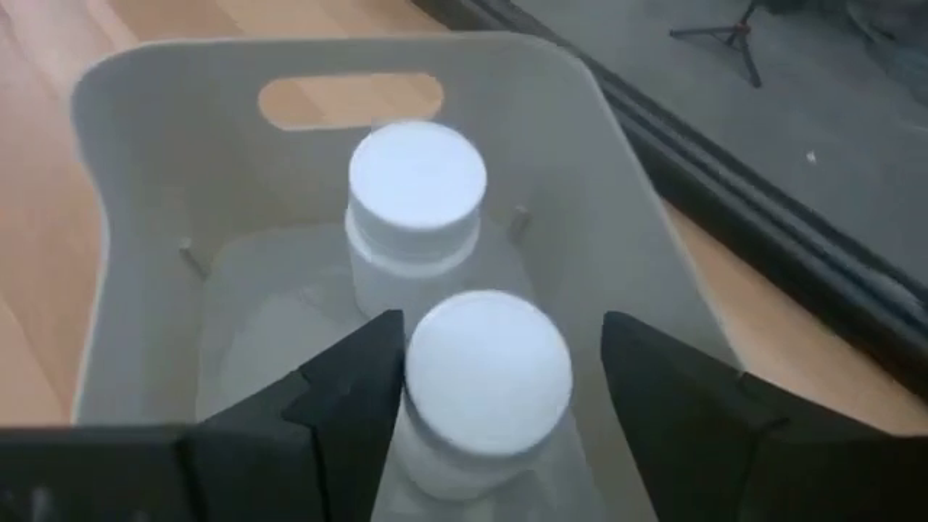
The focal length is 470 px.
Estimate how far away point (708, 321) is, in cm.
10.3
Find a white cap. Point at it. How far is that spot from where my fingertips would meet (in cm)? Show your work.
Where the fingertips would meet: pixel (507, 340), depth ~ 10.9 cm
White cap: pixel (487, 357), depth ~ 9.9 cm
Forward = object depth - fingertip depth = 9.9 - 10.9 = -1.0 cm
Right of the fingertips ~ -0.5 cm
Down from the fingertips ~ 0.2 cm
Total distance = sqrt(forward**2 + right**2 + down**2) = sqrt((-1.0)**2 + (-0.5)**2 + 0.2**2) = 1.1 cm
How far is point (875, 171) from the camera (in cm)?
162.7
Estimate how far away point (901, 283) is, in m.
0.21
